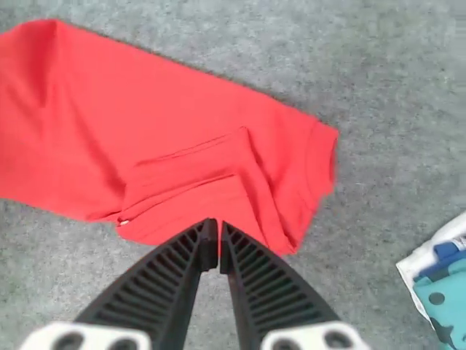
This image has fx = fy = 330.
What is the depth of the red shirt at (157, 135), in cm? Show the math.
Real size ≈ 14.3 cm
Endpoints: (123, 237), (181, 65)
Apparent size = √((181 - 123)² + (237 - 65)²) = 182 px
Distance = focal length × real size / apparent size = 330 × 14.3 / 182 = 25.9 cm
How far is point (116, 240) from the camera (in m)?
0.279
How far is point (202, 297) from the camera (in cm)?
28.4
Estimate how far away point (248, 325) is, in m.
0.081
